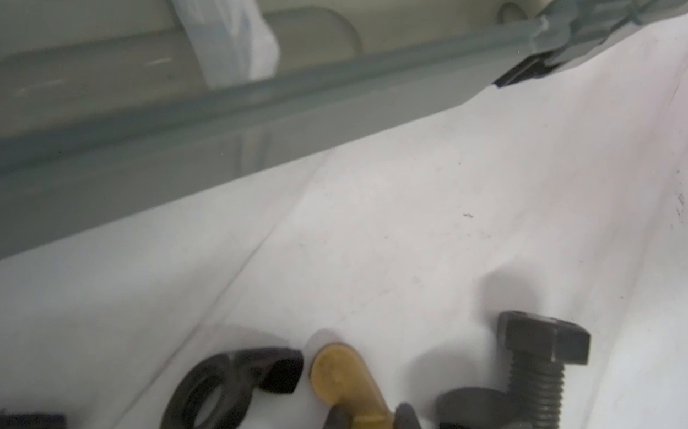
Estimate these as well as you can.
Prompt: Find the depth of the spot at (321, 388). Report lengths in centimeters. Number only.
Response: 9.7

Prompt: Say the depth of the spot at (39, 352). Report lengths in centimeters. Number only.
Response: 8.6

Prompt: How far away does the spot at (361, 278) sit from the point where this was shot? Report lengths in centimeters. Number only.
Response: 11.0

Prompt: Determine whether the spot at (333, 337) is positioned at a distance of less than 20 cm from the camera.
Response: Yes

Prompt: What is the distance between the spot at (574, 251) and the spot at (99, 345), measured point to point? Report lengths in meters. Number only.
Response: 0.154

